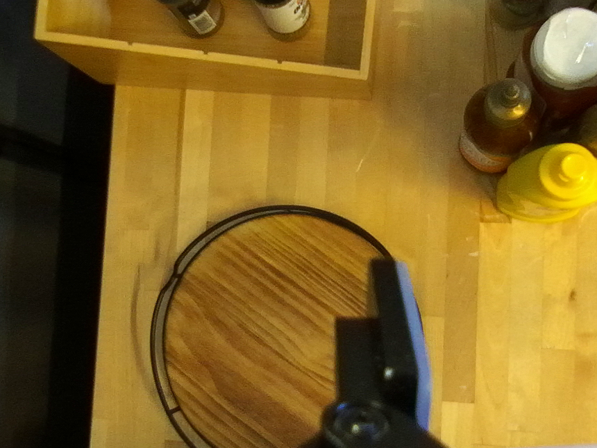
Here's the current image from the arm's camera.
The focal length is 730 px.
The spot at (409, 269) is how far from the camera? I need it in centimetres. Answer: 66.0 cm
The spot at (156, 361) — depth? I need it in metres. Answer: 0.668 m
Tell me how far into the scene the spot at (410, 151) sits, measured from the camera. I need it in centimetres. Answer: 67.1 cm
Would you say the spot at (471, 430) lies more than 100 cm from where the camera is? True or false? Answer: false
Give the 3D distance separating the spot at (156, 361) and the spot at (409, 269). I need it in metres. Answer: 0.246 m
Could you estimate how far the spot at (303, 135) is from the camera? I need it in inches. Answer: 27.1 in
